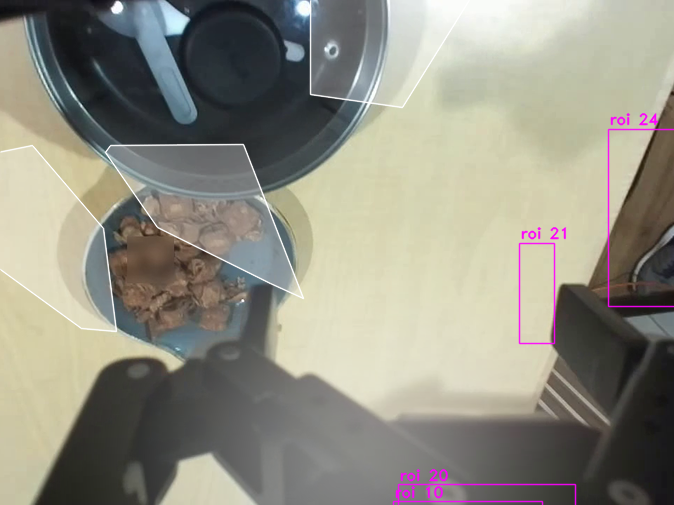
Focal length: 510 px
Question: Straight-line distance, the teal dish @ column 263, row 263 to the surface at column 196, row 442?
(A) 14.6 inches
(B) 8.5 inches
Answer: (A)

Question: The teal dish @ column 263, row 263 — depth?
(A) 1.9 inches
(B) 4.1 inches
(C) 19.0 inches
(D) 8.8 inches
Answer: (C)

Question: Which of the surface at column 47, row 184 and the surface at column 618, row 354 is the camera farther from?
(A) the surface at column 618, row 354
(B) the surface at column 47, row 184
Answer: (B)

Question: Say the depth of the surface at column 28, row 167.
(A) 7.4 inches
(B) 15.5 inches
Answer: (B)

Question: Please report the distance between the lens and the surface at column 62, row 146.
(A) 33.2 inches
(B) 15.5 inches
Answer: (B)

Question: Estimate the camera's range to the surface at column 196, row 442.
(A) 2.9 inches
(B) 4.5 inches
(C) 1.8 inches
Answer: (B)

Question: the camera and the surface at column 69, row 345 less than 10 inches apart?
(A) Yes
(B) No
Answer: (B)

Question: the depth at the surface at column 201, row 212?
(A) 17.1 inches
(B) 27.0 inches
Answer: (A)

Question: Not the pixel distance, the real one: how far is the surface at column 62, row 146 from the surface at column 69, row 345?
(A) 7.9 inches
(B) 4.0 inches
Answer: (A)

